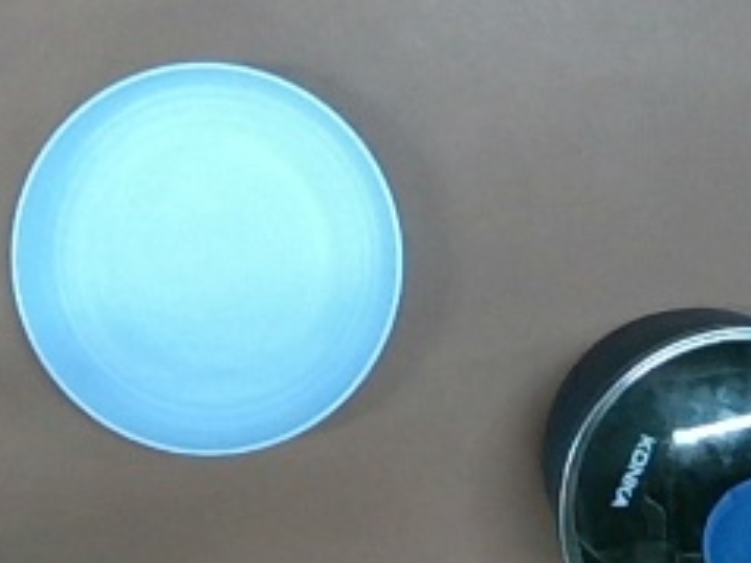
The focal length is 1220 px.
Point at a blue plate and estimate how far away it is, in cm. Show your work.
Location: (208, 224)
Endpoints: (207, 64), (207, 454)
Size in the image = 454 - 64 = 390 px
Actual size ~ 20.0 cm
Distance from the camera = focal length * actual size / size in the image = 1220 * 20.0 / 390 = 62.6 cm
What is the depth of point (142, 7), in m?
0.625
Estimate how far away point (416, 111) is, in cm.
62.9
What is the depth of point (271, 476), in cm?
65.6
